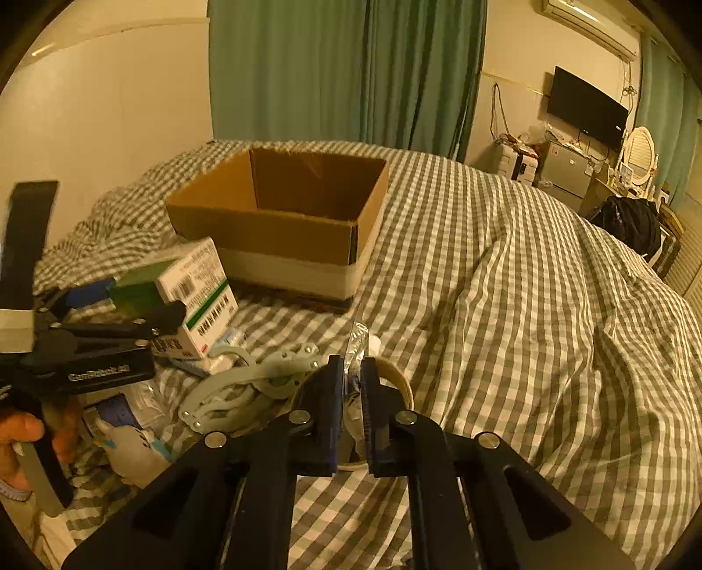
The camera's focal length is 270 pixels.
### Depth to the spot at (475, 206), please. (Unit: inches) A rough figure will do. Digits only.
17

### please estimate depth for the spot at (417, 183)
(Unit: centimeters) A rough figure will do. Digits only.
49

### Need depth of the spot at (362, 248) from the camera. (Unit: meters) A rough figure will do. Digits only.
0.25

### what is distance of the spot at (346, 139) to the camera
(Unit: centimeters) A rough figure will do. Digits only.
189

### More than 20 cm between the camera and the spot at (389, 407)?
no

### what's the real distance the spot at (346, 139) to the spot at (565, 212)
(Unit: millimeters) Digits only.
1844

